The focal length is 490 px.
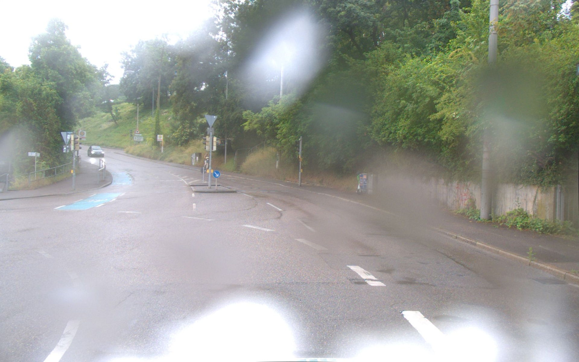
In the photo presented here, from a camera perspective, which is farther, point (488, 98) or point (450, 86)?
point (450, 86)

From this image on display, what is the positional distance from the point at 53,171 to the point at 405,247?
31333 mm

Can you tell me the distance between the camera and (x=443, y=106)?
17.4 m

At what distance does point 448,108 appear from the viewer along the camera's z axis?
54.2 ft

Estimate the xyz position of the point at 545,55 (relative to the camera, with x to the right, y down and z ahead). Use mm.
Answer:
(6250, -2897, 12140)

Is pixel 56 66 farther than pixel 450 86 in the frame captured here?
Yes

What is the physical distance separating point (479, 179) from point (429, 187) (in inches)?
180

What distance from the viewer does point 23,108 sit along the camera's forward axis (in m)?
32.9

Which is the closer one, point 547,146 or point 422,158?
point 547,146

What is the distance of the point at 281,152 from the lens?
4214 centimetres

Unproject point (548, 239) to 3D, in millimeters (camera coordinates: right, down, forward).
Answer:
(5846, 1352, 11199)

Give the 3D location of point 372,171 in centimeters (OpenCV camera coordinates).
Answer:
(440, -34, 2723)

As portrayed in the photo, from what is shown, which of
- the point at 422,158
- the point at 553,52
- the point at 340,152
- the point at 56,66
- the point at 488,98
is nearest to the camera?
the point at 553,52

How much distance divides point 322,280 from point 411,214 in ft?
33.2

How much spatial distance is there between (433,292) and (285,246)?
4180 millimetres

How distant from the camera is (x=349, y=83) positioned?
87.7 ft

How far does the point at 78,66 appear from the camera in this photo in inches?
1444

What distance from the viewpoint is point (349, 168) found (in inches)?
1244

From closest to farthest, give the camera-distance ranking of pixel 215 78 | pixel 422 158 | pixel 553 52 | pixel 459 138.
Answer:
pixel 553 52 < pixel 459 138 < pixel 422 158 < pixel 215 78

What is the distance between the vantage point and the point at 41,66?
36.7 metres

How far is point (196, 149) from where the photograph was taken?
6288cm

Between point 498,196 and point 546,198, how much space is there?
2.45 m

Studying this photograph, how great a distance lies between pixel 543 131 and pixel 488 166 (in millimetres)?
2948
